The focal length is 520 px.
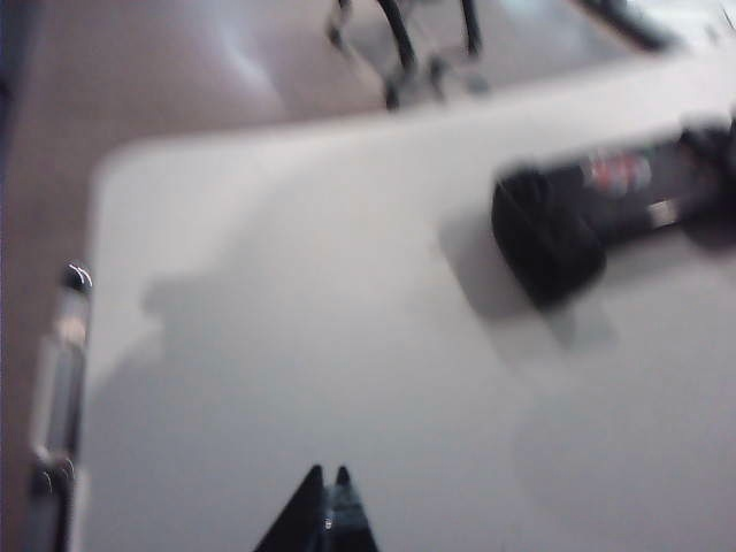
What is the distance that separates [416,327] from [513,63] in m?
1.853

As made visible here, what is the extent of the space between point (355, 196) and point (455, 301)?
0.447ft

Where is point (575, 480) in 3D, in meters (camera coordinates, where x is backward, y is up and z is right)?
(-0.289, -0.112, 0.109)

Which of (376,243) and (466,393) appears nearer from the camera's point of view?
(466,393)

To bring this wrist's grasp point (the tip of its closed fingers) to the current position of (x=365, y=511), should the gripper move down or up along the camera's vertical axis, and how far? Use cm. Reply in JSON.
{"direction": "down", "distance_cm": 8.8}

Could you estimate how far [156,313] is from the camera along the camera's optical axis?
0.372 m

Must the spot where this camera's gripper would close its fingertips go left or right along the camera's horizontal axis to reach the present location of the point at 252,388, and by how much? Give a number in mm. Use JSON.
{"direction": "left", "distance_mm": 70}

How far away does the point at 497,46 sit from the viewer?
2036 millimetres

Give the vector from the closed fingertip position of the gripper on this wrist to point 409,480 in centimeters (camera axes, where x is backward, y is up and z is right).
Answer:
(-19.8, -7.6, 2.7)

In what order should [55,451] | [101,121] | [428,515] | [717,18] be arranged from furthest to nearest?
1. [717,18]
2. [101,121]
3. [55,451]
4. [428,515]

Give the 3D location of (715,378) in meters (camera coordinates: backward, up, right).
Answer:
(-0.324, -0.063, 0.209)

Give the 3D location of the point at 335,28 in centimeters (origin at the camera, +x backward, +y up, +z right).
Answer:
(-217.0, 103.2, -17.6)

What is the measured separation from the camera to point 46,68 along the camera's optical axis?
2112mm

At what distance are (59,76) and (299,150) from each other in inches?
82.13

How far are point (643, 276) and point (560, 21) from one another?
2122mm

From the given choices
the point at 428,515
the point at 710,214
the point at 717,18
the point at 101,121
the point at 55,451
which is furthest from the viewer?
the point at 717,18

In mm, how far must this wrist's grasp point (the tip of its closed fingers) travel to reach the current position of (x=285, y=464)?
222

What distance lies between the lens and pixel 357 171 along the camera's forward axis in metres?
0.464

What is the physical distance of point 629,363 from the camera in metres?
0.333

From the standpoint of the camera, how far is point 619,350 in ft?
1.114

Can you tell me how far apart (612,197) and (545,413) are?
174mm

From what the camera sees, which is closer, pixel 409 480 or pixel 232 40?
pixel 409 480

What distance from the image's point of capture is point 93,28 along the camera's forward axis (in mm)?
2321

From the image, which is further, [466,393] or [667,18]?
[667,18]

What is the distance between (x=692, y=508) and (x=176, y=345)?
0.322m

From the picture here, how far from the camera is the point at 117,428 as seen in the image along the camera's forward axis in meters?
0.318

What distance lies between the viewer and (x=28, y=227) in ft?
4.961
